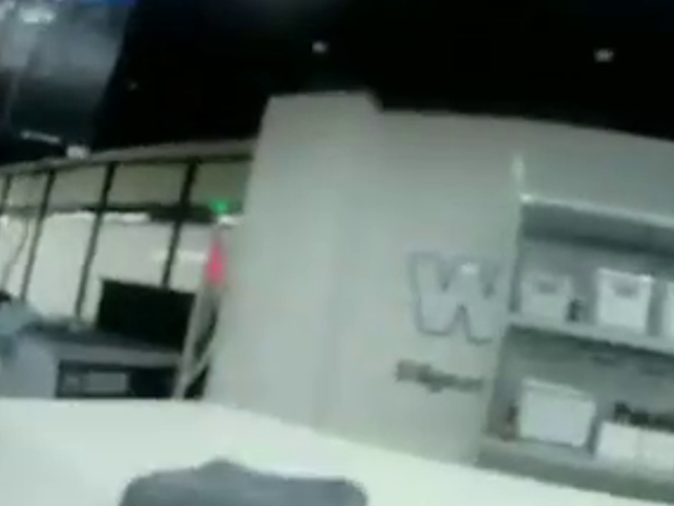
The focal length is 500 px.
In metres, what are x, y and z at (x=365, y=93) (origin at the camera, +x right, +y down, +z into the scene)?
(0.207, -1.050, 3.194)

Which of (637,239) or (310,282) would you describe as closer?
(637,239)

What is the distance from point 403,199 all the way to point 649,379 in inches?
71.41

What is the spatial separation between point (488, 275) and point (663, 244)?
104.5 cm

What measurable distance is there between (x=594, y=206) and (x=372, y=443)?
5.816 ft

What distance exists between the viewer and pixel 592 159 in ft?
9.17

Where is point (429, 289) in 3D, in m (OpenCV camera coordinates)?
(0.542, 0.205, 2.909)

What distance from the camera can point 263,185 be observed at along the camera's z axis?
3235mm

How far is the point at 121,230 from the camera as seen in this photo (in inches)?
172.61

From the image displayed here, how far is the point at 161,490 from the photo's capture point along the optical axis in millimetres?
390

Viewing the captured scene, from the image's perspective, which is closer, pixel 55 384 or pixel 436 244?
pixel 55 384

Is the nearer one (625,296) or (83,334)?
(625,296)

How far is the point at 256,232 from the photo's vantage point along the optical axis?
3.16 meters

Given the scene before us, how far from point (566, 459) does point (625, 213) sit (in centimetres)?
113.9

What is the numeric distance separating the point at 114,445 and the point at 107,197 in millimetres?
4418

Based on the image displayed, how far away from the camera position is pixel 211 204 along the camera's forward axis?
4.12 metres

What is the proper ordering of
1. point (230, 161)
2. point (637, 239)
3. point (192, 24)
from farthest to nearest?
1. point (230, 161)
2. point (192, 24)
3. point (637, 239)

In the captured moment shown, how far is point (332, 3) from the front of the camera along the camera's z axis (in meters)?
2.56

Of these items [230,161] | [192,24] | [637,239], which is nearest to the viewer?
[637,239]

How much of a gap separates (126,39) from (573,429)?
2.32m

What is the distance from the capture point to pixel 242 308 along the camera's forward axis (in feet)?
10.02

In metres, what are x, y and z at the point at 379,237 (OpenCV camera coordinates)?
(0.262, -0.096, 3.083)

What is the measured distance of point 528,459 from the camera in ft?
7.89
